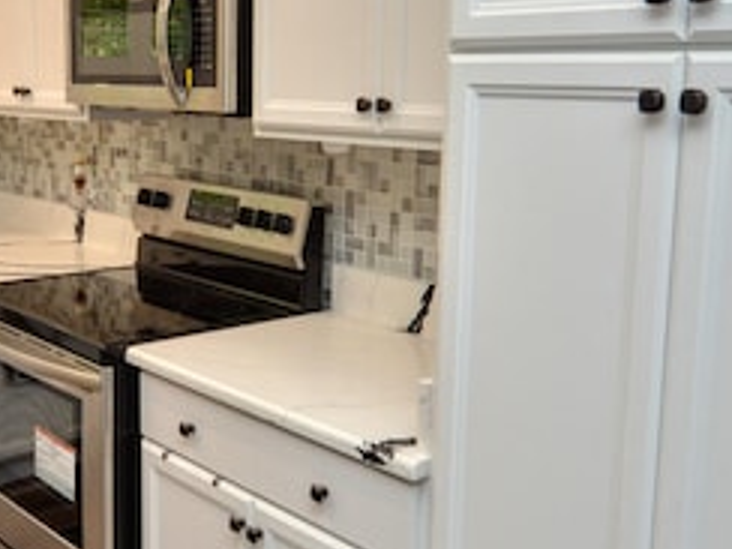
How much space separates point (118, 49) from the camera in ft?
8.39

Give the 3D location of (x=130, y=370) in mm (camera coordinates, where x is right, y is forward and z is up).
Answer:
(-507, 2197, -205)

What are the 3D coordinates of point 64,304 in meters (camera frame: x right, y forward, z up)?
(-0.75, 2.52, -0.07)

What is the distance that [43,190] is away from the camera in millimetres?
3718

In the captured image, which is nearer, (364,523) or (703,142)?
(703,142)

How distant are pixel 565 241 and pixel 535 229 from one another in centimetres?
5

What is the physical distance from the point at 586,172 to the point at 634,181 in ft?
0.23

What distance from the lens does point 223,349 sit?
221cm

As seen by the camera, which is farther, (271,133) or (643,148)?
(271,133)

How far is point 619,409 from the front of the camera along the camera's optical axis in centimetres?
142

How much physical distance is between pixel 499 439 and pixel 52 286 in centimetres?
155

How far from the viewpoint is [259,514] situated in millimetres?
1970

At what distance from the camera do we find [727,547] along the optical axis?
1.34 metres

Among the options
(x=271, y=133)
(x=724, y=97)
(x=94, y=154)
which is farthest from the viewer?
(x=94, y=154)

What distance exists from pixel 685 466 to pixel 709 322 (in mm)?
184

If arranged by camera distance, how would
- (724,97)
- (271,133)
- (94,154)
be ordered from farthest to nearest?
(94,154)
(271,133)
(724,97)

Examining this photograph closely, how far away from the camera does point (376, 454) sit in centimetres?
170

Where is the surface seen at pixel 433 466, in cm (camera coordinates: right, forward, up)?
(10, 164, -29)

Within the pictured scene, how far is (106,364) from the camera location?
7.17ft

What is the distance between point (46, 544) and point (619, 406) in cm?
158

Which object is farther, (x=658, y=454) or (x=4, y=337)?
(x=4, y=337)

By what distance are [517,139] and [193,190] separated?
152 centimetres

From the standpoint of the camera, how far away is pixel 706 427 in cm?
134
